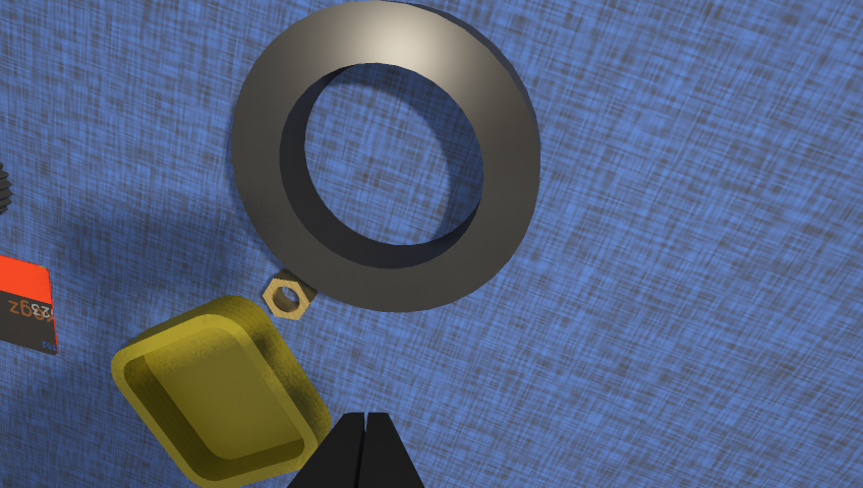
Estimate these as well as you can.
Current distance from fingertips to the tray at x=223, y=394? 7.9 in
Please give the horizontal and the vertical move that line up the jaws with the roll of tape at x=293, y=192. 1.5 in to the left, 0.7 in up
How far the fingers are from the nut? 6.0 in
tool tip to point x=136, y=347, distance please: 7.7 in
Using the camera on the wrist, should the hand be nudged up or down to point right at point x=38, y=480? down
